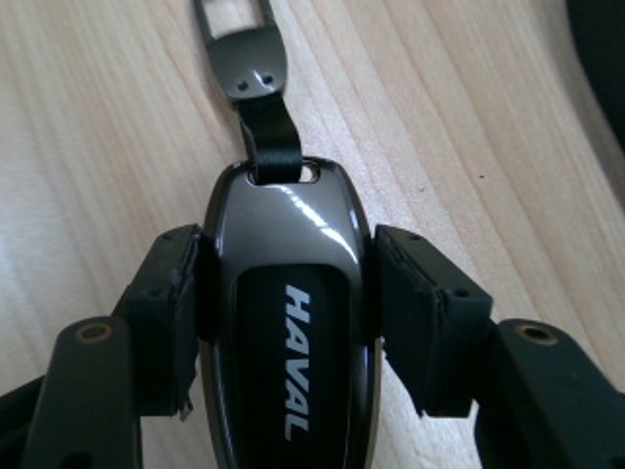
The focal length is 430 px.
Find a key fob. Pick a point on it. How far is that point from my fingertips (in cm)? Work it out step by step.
Where the fingertips would meet: at (284, 258), depth ~ 11.2 cm
Key fob: at (290, 366), depth ~ 8.4 cm
Forward = object depth - fingertip depth = 8.4 - 11.2 = -2.8 cm
Right of the fingertips ~ -0.1 cm
Down from the fingertips ~ 2.0 cm
Distance = sqrt(forward**2 + right**2 + down**2) = sqrt((-2.8)**2 + (-0.1)**2 + 2.0**2) = 3.4 cm
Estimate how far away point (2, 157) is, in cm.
12.2
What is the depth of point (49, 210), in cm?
12.1
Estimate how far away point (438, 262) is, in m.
0.08
